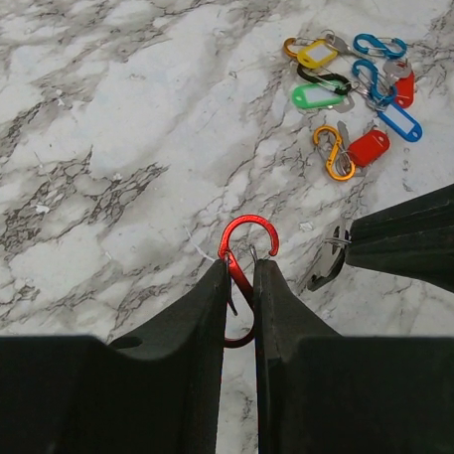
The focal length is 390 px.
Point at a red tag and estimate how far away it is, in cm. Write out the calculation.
Pixel: (365, 150)
Endpoints: (362, 137), (376, 158)
Size in the image = √((376 − 362)² + (158 − 137)²) = 25 px
True size ≈ 2.2 cm
Distance = focal length × true size / size in the image = 390 × 2.2 / 25 = 34.3 cm
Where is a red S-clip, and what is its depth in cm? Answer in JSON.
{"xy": [226, 254], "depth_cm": 14.7}
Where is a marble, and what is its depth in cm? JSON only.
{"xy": [120, 118], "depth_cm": 30.2}
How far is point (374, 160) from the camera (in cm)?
33.0
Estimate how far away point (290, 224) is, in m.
0.30
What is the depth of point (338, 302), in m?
0.29
